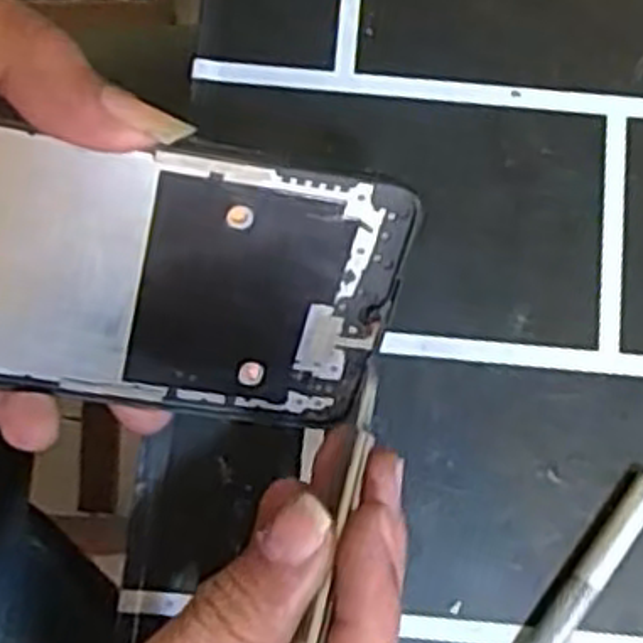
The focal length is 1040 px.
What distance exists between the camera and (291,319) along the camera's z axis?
0.811 ft

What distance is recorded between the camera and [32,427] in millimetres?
247

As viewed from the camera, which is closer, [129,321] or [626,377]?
[129,321]

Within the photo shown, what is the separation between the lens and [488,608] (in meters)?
0.27

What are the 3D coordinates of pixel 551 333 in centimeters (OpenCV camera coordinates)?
(6.1, 0.3, 27.5)

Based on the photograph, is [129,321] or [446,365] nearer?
[129,321]

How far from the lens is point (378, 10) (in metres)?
0.28

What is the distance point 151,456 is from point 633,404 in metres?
0.13

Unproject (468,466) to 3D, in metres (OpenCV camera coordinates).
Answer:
(0.038, 0.037, 0.272)

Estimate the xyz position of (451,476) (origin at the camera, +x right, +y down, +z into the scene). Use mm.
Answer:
(34, 40, 271)

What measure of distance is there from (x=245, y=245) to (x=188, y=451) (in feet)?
0.21

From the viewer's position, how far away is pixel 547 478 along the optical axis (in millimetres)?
271

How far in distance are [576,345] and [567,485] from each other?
36 millimetres

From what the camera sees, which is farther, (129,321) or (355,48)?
(355,48)

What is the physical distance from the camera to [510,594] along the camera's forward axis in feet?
0.88

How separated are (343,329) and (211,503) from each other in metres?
0.06

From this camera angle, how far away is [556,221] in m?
0.28

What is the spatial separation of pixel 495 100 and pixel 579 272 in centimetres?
5.2

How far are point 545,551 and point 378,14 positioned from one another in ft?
0.49

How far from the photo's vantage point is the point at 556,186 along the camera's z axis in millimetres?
280

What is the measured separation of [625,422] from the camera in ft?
0.89
